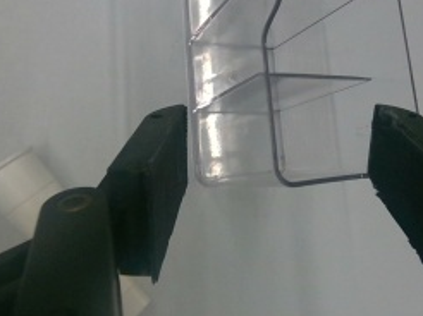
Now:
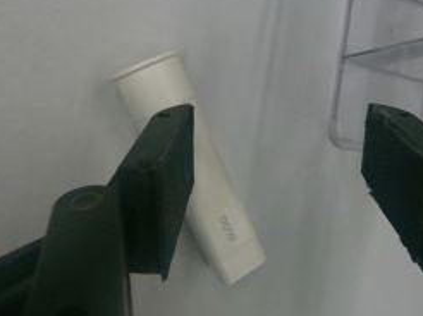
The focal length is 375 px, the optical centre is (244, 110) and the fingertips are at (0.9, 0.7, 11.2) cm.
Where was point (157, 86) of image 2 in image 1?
[17, 180]
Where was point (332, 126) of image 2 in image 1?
[197, 170]
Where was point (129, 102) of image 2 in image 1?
out of view
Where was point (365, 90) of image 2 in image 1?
[220, 132]
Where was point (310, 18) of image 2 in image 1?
[156, 85]
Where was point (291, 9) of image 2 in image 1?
[138, 82]
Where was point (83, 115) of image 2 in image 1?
out of view
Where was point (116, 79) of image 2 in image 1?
out of view
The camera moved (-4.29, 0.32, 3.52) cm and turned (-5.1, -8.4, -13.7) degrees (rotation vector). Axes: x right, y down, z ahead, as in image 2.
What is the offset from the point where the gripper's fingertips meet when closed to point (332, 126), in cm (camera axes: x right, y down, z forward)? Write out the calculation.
Match in image 1: (197, 170)
Lens distortion: small
Corrected for the turn = (197, 170) rotated by (5.1, 8.4, 13.7) degrees = (243, 130)
Parallax in x = 243 - 332 = -89 px
Pixels from centre = 243 - 244 = -1 px
Depth = (focal length · move right - pixels from centre · move ahead) / parallax = (375 · (-4.29) - (-1) · 3.52) / (-89) = (-1608.75 - (-3.52)) / (-89) = -1605.23 / (-89) = 18.0 cm
Right of the camera = (x - centre x) · depth / focal length = (332 - 244) · 18.0 / 375 = 4.2 cm
Down from the camera = (y - centre y) · depth / focal length = (126 - 110) · 18.0 / 375 = 0.8 cm
Offset = (right, down, depth) - fingertips = (4.2, 0.8, 18.0) - (0.9, 0.7, 11.2) = (3.3, 0.1, 6.8) cm
Is that point where the fingertips would close? no
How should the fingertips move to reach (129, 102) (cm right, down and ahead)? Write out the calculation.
Match in image 1: out of view, so can't triangulate
Depth ≈ 13.0 cm
Right of the camera = (x - centre x) · depth / focal length = (129 - 244) · 13.0 / 375 = -4.0 cm
Down from the camera = (y - centre y) · depth / focal length = (102 - 110) · 13.0 / 375 = -0.3 cm
Offset = (right, down, depth) - fingertips = (-4.0, -0.3, 13.0) - (0.9, 0.7, 11.2) = (-4.9, -1.0, 1.8) cm
Is that point where the fingertips would close? no
